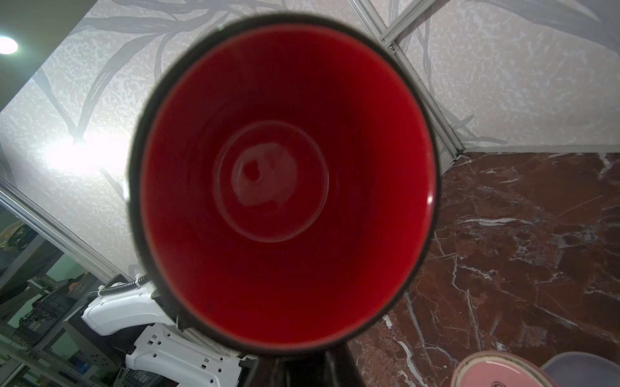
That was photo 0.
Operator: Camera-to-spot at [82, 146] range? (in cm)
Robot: 59
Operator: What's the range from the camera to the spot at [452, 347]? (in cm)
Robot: 34
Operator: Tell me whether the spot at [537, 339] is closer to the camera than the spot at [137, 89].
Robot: Yes
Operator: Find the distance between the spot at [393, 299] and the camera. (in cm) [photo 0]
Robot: 7
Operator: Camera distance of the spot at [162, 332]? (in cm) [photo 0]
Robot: 40
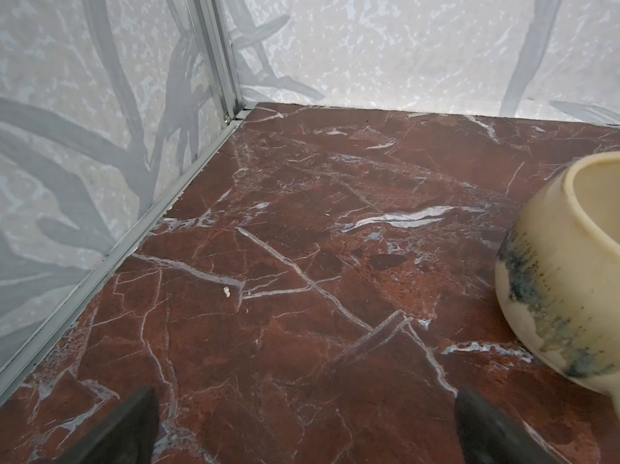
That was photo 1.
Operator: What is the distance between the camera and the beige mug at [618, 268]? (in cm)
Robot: 11
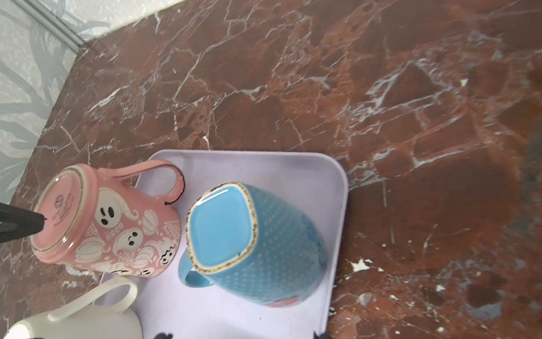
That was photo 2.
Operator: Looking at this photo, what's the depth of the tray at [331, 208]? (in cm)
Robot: 24
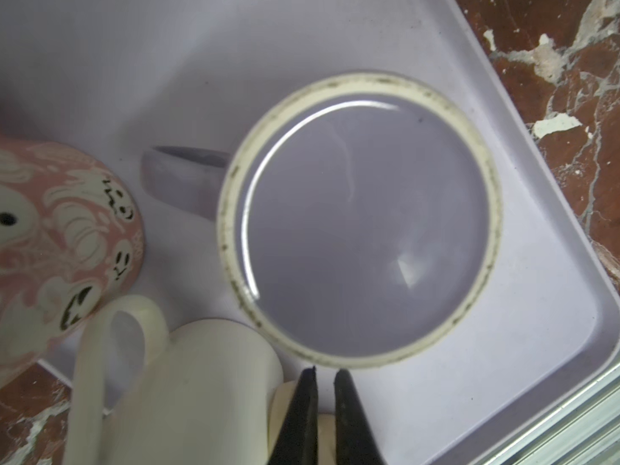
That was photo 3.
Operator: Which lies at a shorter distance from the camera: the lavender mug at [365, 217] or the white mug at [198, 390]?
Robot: lavender mug
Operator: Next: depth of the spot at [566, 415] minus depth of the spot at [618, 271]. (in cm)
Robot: 3
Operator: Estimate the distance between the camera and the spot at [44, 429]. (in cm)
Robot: 20
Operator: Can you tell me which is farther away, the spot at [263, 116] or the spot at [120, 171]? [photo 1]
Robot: spot at [263, 116]
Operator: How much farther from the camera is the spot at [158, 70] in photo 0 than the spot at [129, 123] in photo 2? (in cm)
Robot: 15
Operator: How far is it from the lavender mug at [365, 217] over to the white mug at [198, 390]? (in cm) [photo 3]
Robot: 11
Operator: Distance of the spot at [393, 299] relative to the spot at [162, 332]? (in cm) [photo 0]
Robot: 48
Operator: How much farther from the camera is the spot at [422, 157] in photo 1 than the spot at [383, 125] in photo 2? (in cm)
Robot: 5
